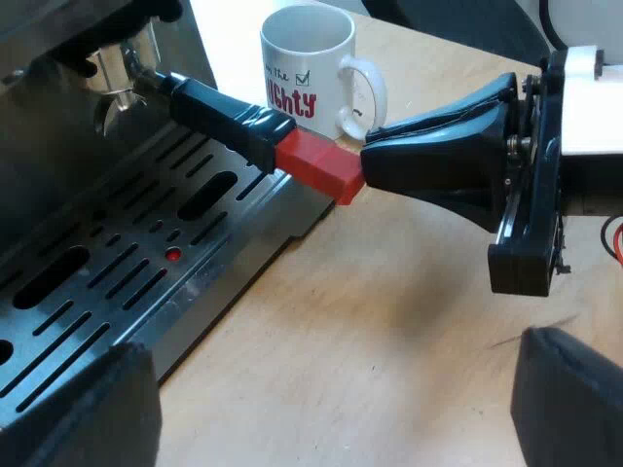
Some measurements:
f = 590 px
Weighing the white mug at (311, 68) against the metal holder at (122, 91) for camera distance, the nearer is the metal holder.
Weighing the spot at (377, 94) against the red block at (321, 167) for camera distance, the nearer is the red block at (321, 167).
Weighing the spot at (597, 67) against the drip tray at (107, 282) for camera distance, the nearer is the spot at (597, 67).
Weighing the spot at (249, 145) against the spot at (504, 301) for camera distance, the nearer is the spot at (249, 145).
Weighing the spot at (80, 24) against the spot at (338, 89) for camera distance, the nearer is the spot at (80, 24).
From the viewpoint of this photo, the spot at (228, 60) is sixty-four centimetres away.
